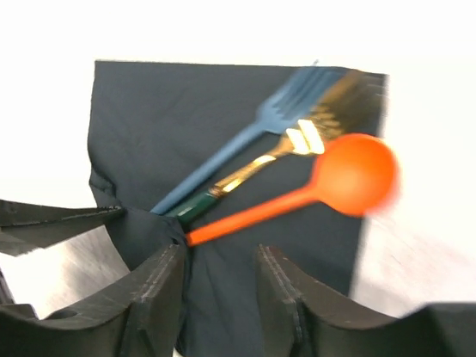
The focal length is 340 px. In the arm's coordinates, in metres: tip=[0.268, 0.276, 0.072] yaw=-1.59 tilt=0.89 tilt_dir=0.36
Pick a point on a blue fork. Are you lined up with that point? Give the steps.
Blue fork: pixel (292, 101)
Where the gripper would land, going straight down: (260, 229)
Gap right in the image: about 0.019 m
Gap up in the image: about 0.078 m
Image right, in the arm's axes = (cos(yaw), sin(yaw)) = (cos(-1.59), sin(-1.59)) = (-0.019, -1.000)
Image up, in the arm's axes = (-sin(yaw), cos(yaw)) = (1.000, -0.019)
Move = gap right * image right + gap up * image up = 0.019 * (-0.019, -1.000) + 0.078 * (1.000, -0.019) = (0.078, -0.020) m
Target = tip + move = (0.268, 0.276) + (0.078, -0.020) = (0.346, 0.256) m
Distance to move = sqrt(0.078^2 + (-0.020)^2) = 0.081 m
Lined up (within 0.02 m)? 0.081 >= 0.02, so no
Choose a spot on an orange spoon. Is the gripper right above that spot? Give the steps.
Orange spoon: pixel (353, 180)
Where the gripper would land, going straight down: (260, 229)
Gap right in the image: about 0.055 m
Gap up in the image: about 0.031 m
Image right, in the arm's axes = (cos(yaw), sin(yaw)) = (cos(-1.59), sin(-1.59)) = (-0.019, -1.000)
Image up, in the arm's axes = (-sin(yaw), cos(yaw)) = (1.000, -0.019)
Move = gap right * image right + gap up * image up = 0.055 * (-0.019, -1.000) + 0.031 * (1.000, -0.019) = (0.030, -0.056) m
Target = tip + move = (0.268, 0.276) + (0.030, -0.056) = (0.298, 0.220) m
Distance to move = sqrt(0.030^2 + (-0.056)^2) = 0.064 m
Lined up (within 0.02 m)? 0.064 >= 0.02, so no
